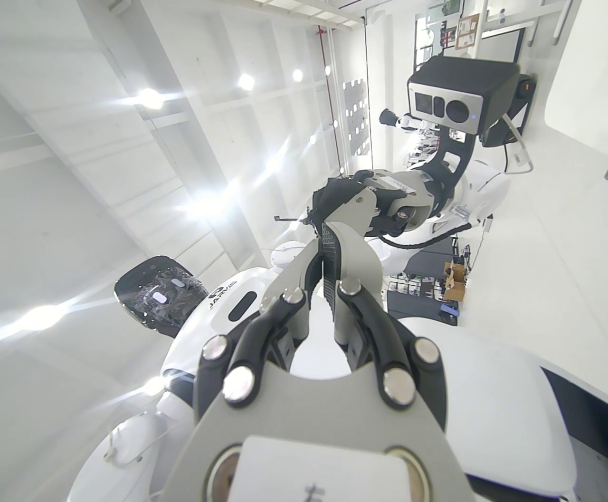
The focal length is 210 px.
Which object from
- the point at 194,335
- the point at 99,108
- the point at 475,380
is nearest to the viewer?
the point at 475,380

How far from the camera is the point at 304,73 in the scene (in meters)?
5.81

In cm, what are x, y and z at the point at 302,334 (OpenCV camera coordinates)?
(-0.8, 4.2, 8.8)

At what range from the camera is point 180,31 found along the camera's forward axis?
12.194 feet

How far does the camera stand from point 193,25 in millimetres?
3866

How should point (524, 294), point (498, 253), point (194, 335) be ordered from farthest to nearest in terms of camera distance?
1. point (498, 253)
2. point (524, 294)
3. point (194, 335)

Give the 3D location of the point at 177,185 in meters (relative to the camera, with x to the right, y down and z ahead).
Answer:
(-2.876, -0.981, 4.206)

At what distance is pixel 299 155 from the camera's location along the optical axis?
623.4 cm

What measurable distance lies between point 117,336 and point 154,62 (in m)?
4.78

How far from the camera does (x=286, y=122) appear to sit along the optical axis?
5697 millimetres

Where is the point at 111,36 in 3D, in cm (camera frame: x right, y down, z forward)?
(-339.5, -319.4, 337.9)

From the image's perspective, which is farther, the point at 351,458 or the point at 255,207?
the point at 255,207

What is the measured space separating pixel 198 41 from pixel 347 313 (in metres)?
5.80

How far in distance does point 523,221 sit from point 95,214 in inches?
224.03

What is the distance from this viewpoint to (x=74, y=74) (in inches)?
118.25

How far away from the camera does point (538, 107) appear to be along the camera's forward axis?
1.96 meters

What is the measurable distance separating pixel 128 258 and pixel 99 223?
0.69m

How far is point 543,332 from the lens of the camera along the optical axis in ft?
5.22

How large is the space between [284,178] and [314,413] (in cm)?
624.0

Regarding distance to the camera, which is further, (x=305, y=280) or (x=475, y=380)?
(x=475, y=380)

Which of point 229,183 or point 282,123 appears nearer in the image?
point 229,183

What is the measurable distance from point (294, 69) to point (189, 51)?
2.58m

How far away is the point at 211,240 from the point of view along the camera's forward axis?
486.4 cm
